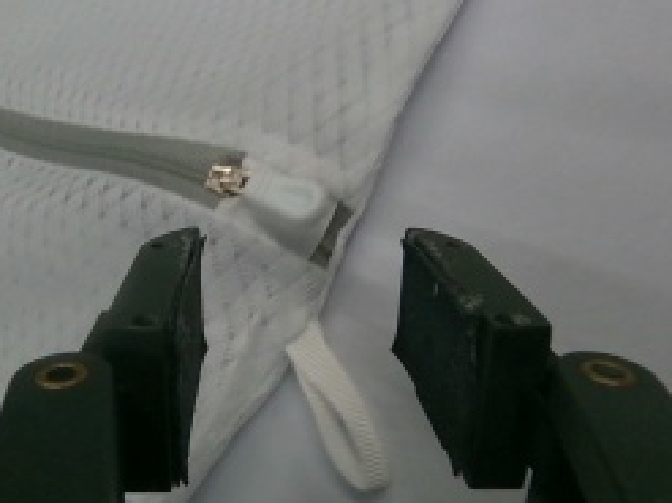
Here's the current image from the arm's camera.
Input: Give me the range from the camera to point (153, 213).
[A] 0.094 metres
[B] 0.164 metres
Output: [B] 0.164 metres
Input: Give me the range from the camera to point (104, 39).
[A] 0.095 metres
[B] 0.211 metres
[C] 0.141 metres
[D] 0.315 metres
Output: [B] 0.211 metres
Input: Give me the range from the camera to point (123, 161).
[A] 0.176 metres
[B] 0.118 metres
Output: [A] 0.176 metres
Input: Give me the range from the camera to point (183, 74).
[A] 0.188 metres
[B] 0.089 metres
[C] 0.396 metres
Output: [A] 0.188 metres
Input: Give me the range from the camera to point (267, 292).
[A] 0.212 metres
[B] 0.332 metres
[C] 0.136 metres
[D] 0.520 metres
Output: [C] 0.136 metres
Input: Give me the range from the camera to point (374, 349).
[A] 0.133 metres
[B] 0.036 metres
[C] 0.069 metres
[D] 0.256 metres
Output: [A] 0.133 metres
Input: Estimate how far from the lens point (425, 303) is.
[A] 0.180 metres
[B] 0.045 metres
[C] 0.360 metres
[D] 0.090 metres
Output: [D] 0.090 metres
